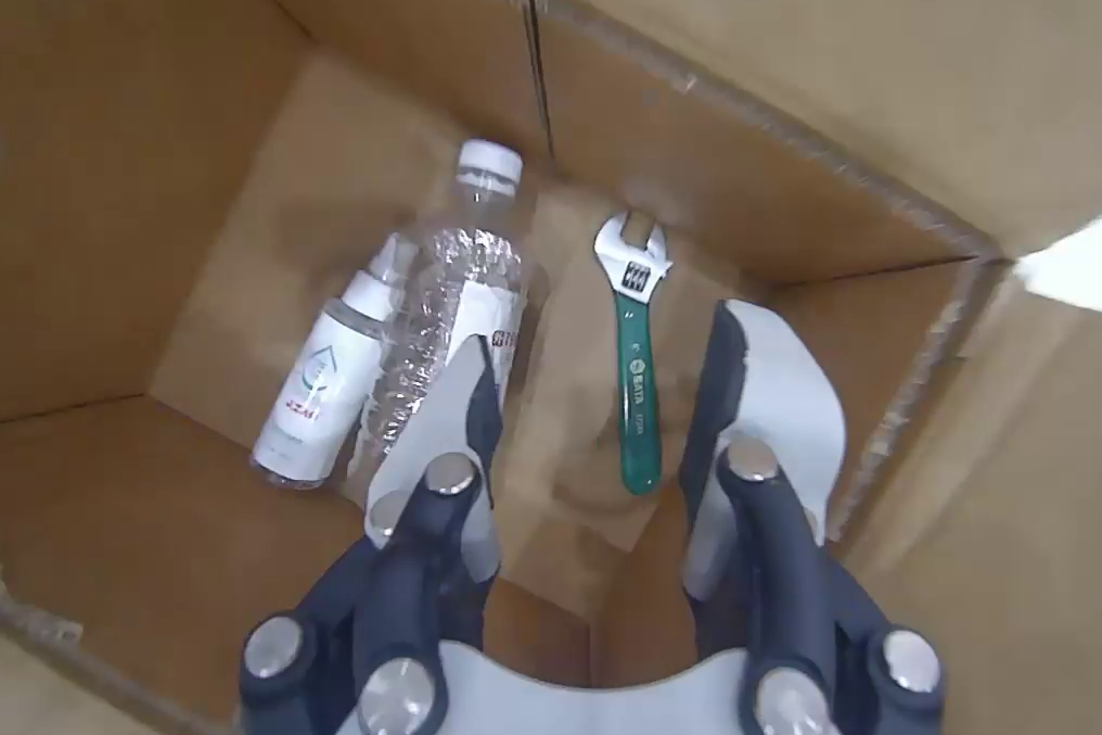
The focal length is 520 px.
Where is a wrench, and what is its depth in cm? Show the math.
Position in the image: (633, 359)
Edge pixels: (627, 212), (659, 483)
Size in pixels = √((659 - 627)² + (483 - 212)²) = 273 px
Physical size ≈ 15.0 cm
Distance = focal length · physical size / size in pixels = 520 · 15.0 / 273 = 28.6 cm
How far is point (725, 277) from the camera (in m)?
0.29
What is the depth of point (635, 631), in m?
0.24
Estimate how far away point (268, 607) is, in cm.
19.6
